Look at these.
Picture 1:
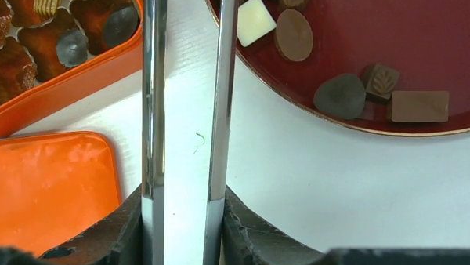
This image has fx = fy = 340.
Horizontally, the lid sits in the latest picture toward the left.
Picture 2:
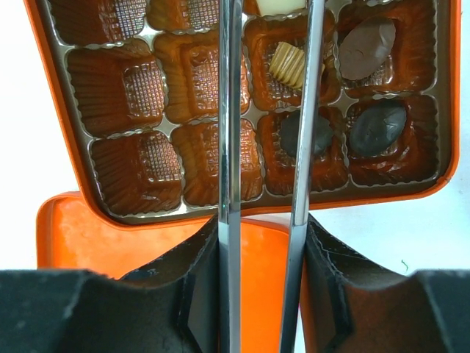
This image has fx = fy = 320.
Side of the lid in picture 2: left.
